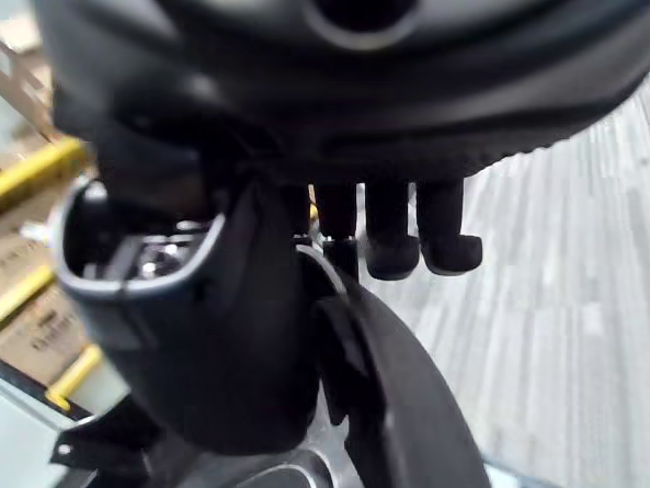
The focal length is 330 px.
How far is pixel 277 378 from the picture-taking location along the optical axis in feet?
0.208

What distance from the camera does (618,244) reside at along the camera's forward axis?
0.802m

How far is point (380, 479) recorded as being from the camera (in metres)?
0.058

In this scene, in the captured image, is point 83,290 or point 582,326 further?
point 582,326

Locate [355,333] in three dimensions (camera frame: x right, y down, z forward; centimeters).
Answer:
(0.7, 2.0, 7.2)

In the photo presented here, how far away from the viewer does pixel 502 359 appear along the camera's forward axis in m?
0.792

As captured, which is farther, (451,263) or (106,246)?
(451,263)

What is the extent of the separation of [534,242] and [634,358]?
1.344 feet

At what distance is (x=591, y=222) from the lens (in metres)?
0.893

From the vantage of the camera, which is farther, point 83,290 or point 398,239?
point 398,239

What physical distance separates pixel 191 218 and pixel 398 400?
5.0cm

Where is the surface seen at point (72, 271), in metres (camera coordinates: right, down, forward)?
(-0.041, 0.005, 0.055)

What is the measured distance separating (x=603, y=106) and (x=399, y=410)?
0.069m

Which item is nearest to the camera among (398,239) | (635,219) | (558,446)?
(398,239)

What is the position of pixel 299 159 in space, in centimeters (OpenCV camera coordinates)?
(-0.5, -1.5, 6.1)

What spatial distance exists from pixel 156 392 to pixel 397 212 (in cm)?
8.8

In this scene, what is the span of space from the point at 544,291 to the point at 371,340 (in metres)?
0.957

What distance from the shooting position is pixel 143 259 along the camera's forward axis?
2.01 inches

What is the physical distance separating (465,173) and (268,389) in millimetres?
63

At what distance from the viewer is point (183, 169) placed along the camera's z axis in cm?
5.3

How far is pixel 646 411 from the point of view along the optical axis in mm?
555

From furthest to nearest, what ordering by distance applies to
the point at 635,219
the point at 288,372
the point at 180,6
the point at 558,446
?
the point at 635,219 > the point at 558,446 > the point at 288,372 > the point at 180,6

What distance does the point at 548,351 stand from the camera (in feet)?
2.415
